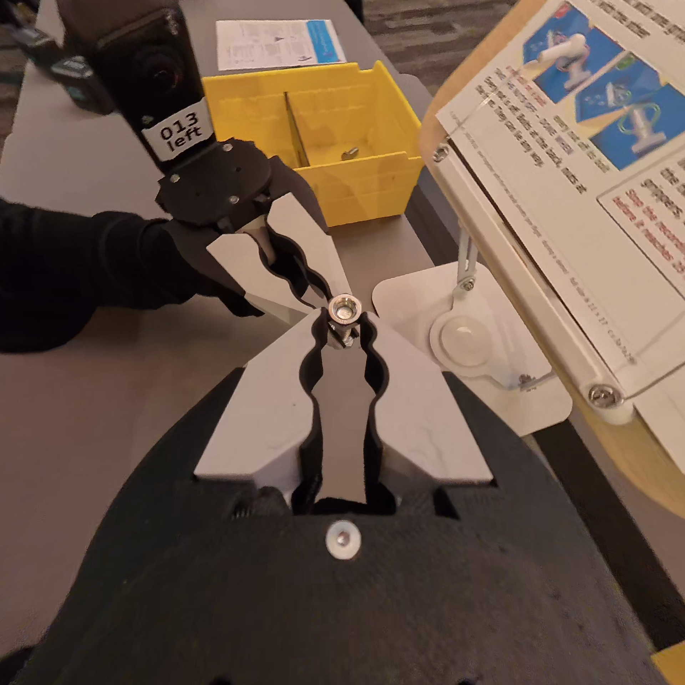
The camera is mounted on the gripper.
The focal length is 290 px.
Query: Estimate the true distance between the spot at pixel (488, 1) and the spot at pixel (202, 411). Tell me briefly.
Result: Best guess: 392.4cm.
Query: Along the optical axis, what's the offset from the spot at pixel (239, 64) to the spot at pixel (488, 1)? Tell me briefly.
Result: About 178.6cm further away.
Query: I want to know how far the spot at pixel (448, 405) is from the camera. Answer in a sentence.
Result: That's 8.2cm.
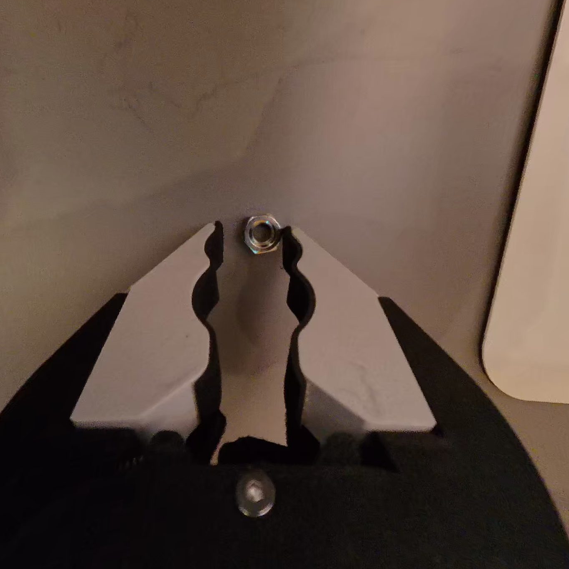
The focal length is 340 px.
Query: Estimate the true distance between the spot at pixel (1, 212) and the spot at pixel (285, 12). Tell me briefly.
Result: Best guess: 15.0cm.
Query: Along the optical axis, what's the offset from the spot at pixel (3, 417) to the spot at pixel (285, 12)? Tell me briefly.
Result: About 7.3cm further away.
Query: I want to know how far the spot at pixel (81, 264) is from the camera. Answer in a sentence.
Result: That's 14.6cm.
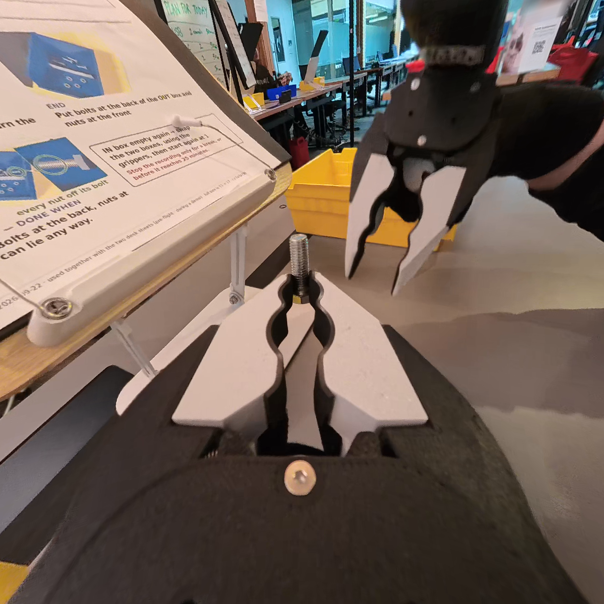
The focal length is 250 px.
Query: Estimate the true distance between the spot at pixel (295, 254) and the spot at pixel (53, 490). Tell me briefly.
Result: Best guess: 31.1cm.
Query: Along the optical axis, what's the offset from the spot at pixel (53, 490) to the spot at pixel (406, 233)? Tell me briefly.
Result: About 17.5cm further away.
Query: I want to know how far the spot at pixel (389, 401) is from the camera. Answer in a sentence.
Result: That's 6.8cm.
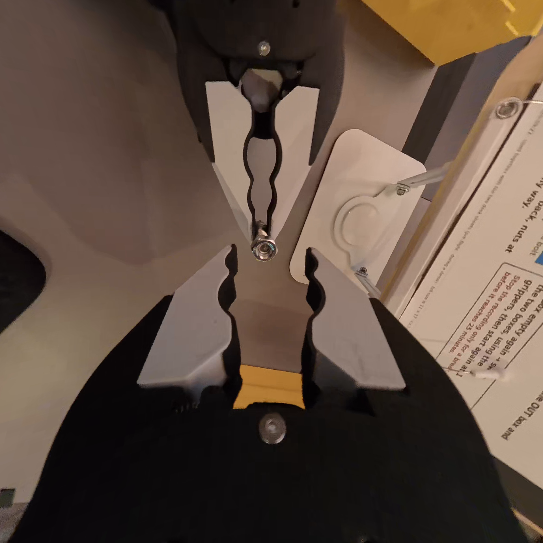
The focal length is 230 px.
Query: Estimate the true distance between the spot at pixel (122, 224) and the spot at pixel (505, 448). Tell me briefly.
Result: Best guess: 43.2cm.
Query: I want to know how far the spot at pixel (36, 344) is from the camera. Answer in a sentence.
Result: That's 30.9cm.
